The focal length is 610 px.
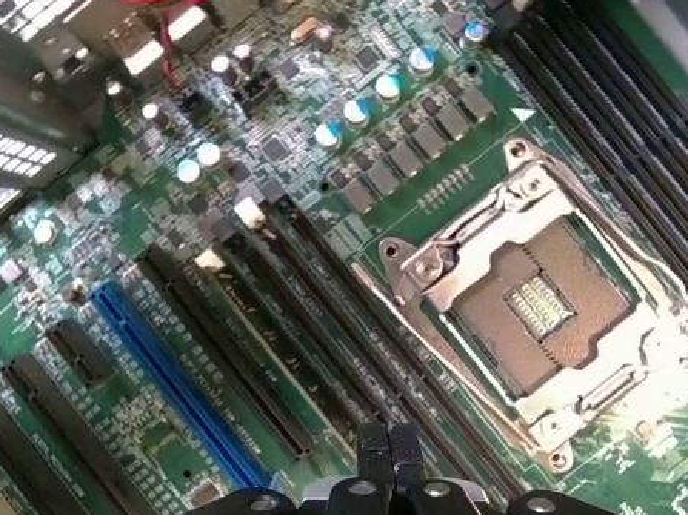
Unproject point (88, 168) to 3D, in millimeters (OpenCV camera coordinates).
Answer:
(-92, -32, 217)

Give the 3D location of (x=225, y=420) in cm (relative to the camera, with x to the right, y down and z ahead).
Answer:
(-4.2, 5.8, 21.3)

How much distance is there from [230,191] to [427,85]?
79 mm

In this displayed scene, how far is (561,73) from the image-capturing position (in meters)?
0.209

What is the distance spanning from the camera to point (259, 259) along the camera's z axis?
20.9 centimetres

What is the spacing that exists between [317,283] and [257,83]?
0.233ft

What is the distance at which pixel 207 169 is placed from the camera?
0.211 metres

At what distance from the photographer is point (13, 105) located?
0.564ft

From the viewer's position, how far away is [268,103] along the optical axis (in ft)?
0.708

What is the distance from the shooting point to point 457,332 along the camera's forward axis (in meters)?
0.206

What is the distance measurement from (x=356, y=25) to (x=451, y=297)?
0.333 ft

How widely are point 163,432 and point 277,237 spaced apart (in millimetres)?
81

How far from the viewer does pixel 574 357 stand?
208 millimetres

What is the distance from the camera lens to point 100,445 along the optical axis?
0.212 metres

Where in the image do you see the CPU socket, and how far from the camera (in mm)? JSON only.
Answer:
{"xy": [541, 305], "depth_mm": 210}
